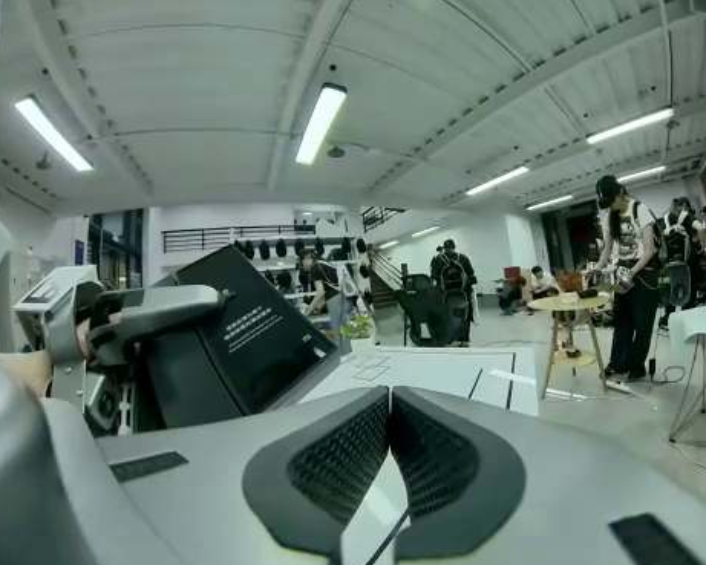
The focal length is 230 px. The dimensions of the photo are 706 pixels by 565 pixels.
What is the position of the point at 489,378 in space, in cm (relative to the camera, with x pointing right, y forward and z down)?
(30.7, 45.8, 22.9)

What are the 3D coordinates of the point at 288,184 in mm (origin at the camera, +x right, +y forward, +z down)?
(-1185, 3981, -1729)

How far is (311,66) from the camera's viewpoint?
1.483m

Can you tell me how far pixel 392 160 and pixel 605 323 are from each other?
4089 millimetres

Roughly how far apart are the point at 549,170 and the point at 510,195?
3.315ft

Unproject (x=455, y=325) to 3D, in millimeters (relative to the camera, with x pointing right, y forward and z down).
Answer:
(1045, 2224, 455)

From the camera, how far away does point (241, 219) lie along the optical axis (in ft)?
19.612

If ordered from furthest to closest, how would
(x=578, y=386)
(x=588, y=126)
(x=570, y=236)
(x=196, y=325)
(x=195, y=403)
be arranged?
(x=570, y=236) > (x=588, y=126) > (x=578, y=386) > (x=196, y=325) > (x=195, y=403)

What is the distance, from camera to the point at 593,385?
4.090 feet

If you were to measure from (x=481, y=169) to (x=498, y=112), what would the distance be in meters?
1.892

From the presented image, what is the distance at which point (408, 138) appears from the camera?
2887mm

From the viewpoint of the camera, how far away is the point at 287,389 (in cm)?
17.4

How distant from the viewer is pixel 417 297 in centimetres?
226.8

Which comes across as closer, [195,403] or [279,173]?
[195,403]

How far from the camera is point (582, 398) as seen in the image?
117.6cm

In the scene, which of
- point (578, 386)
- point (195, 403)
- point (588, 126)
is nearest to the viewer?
point (195, 403)

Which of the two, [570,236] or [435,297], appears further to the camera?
[570,236]

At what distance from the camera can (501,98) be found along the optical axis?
72.64 inches

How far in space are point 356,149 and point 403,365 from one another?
3.279 m

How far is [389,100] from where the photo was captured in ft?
7.057

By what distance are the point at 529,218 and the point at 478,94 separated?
358.7cm

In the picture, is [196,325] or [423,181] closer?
[196,325]

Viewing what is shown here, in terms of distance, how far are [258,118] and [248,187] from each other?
1.685 meters
